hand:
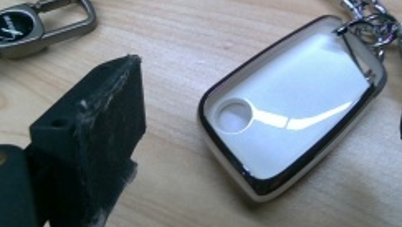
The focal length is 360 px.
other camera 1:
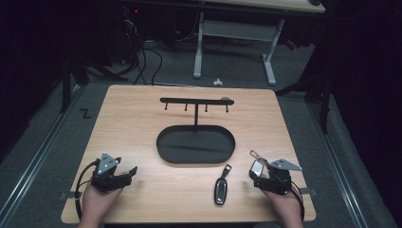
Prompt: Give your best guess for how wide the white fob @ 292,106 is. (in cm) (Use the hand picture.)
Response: 4.1 cm

